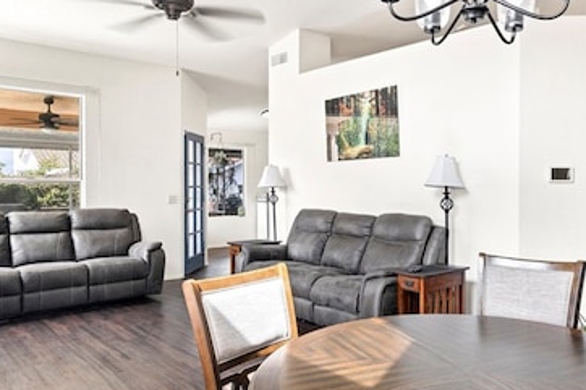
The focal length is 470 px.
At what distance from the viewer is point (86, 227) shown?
5737 millimetres

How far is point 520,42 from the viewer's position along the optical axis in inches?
141

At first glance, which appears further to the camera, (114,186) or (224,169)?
(224,169)

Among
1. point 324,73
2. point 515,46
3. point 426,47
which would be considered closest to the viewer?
point 515,46

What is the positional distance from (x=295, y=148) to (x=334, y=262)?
1.81m

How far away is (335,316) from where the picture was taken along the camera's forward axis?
372 centimetres

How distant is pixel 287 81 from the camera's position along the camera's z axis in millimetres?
5876

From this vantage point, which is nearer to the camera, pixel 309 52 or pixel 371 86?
pixel 371 86

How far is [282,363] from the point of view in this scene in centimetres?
128

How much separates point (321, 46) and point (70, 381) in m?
4.33

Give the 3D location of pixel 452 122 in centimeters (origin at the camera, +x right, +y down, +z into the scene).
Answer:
(143, -65, 409)

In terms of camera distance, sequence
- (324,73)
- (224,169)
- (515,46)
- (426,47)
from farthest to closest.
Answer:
(224,169)
(324,73)
(426,47)
(515,46)

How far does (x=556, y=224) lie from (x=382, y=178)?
5.69 ft

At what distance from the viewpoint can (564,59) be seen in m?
3.52

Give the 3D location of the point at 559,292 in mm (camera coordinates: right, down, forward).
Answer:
(1050, 381, 1703)

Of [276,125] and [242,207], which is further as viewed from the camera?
[242,207]

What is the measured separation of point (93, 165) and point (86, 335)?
2749mm

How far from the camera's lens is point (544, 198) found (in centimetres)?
352

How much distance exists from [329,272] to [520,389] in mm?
3172

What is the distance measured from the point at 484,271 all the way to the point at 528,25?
2.54 m

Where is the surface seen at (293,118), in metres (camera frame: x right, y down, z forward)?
(0.05, -0.90, 5.78)

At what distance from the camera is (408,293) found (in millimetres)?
3509

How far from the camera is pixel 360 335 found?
1494 millimetres
